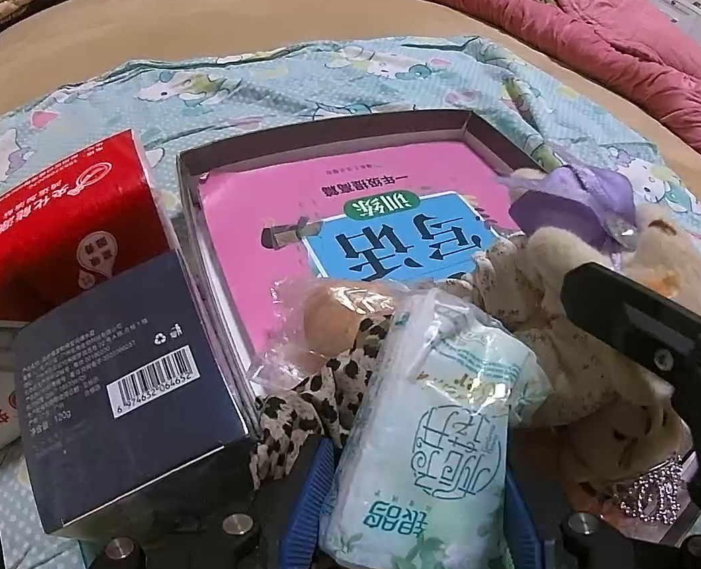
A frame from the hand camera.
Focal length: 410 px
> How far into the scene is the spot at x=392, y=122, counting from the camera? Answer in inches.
11.3 in
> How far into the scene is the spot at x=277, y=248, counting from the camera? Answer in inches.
8.7 in
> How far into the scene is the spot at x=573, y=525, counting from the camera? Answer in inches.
2.4 in
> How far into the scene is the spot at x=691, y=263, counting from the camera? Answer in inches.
3.4 in
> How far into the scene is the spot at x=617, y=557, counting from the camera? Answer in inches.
2.0 in
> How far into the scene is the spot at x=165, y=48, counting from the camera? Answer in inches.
17.9 in
